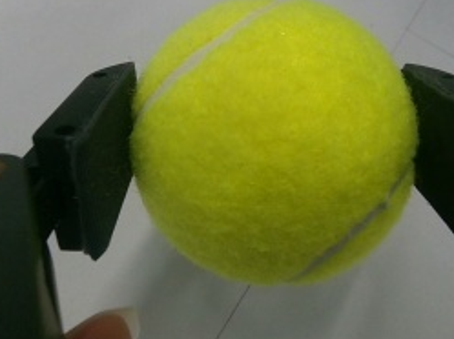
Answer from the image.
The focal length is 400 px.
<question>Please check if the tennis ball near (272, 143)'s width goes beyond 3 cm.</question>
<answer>yes</answer>
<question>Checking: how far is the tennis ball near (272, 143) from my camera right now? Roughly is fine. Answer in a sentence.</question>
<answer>The distance between the camera and the tennis ball near (272, 143) comes out to 8 cm.</answer>
